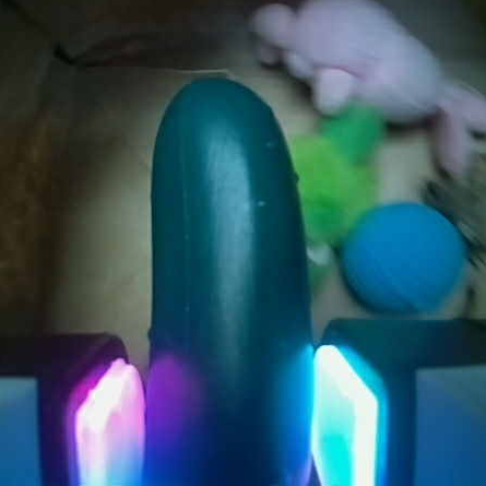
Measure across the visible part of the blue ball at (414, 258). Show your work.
Physical span ≈ 4.3 cm
Edges: (342, 258), (466, 258)
Span in the image = 466 - 342 = 124 px
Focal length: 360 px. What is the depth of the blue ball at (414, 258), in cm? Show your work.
Depth = focal length × physical span / span in the image = 360 × 4.3 / 124 = 12.5 cm
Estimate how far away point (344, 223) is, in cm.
13.7
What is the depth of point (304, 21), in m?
0.128
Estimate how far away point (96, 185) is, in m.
0.172
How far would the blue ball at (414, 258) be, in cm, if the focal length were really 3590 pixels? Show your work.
Depth = focal length × physical span / span in the image = 3590 × 4.3 / 124 = 124.5 cm
